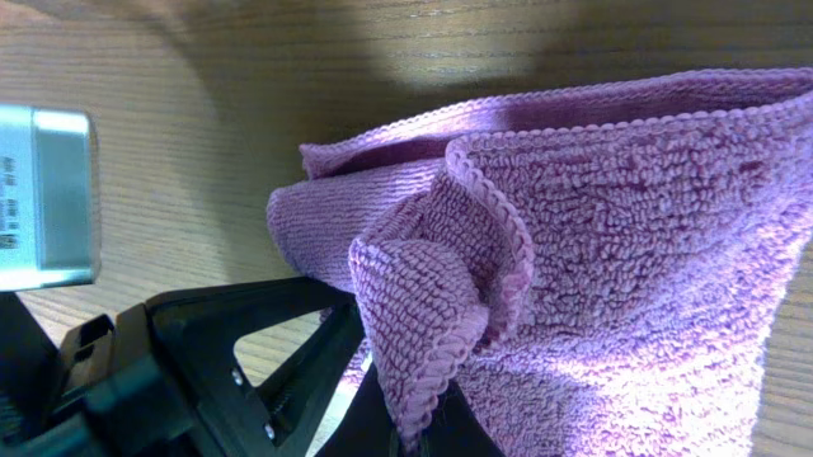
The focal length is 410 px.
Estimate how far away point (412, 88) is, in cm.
14.5
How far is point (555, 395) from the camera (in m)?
0.110
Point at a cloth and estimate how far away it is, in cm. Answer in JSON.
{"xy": [563, 255], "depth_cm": 9.0}
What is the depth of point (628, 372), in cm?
10.6
